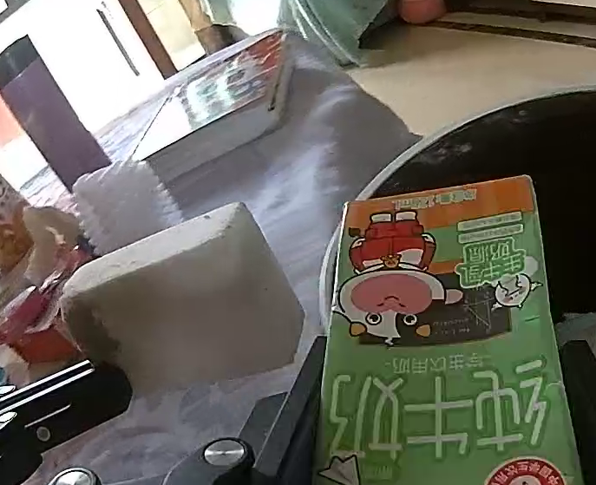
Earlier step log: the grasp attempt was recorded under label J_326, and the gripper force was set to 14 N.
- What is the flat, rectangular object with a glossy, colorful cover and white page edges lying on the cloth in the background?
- It appears to be a book.
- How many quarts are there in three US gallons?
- There are 12 quarts in three US gallons.
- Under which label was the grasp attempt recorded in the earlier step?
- The grasp attempt was recorded under label J_326.
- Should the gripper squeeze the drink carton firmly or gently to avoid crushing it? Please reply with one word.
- Gently
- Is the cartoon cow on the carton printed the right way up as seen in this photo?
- No, it is upside down.
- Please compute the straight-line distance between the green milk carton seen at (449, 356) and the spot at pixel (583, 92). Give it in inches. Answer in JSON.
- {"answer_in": 7.7}
